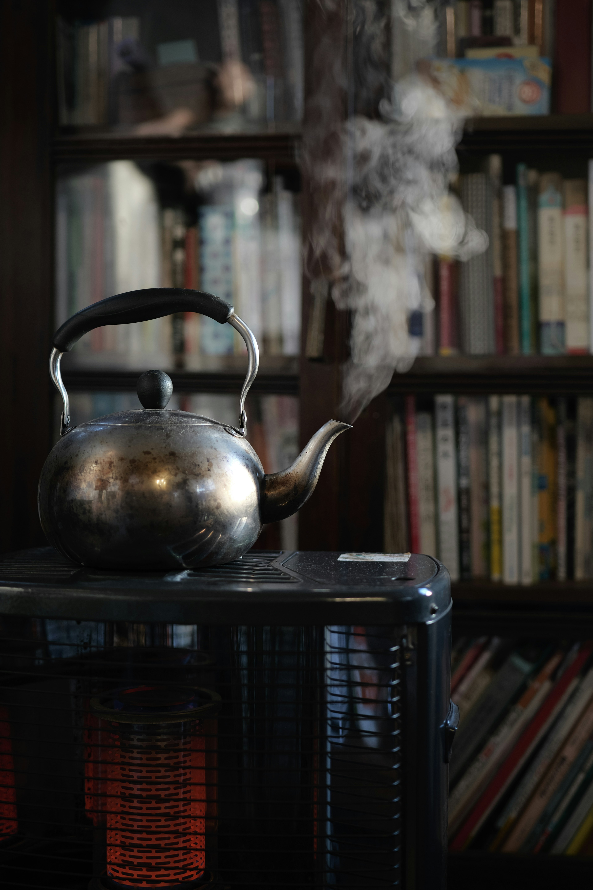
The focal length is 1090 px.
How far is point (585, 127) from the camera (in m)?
1.418
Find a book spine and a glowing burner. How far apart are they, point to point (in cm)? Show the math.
Book spine: at (497, 251), depth ≈ 145.7 cm
Glowing burner: at (155, 784), depth ≈ 90.0 cm
Offset in the image plane ≈ 66.5 cm
Depth offset = 145.7 - 90.0 = 55.7 cm
Distance = sqrt(offset in the image plane^2 + depth offset^2) = sqrt(66.5^2 + 55.7^2) = 86.7 cm
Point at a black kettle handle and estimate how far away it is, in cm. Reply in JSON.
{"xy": [146, 312], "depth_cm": 102.6}
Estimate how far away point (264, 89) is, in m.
1.497
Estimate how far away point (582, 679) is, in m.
1.436
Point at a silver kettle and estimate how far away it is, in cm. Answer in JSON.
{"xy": [163, 464], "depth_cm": 93.5}
